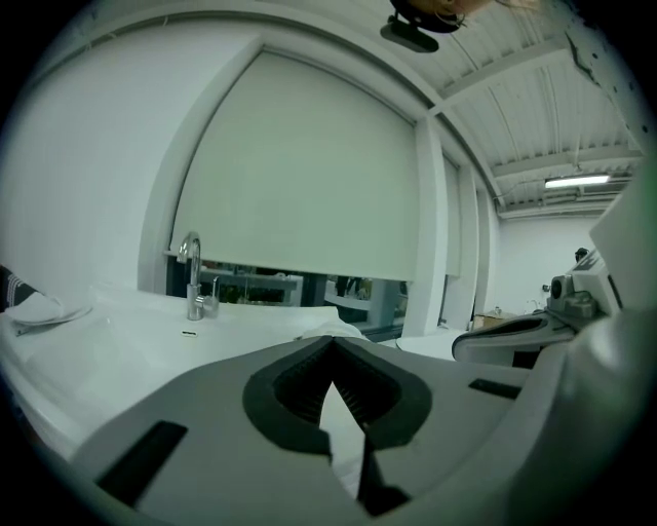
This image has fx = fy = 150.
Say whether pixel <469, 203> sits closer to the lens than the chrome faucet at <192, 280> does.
No.

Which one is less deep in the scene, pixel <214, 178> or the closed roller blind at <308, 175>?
Pixel <214, 178> is closer to the camera.

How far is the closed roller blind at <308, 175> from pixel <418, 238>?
About 94.1 centimeters.

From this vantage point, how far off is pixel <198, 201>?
That's 53.1 centimeters.

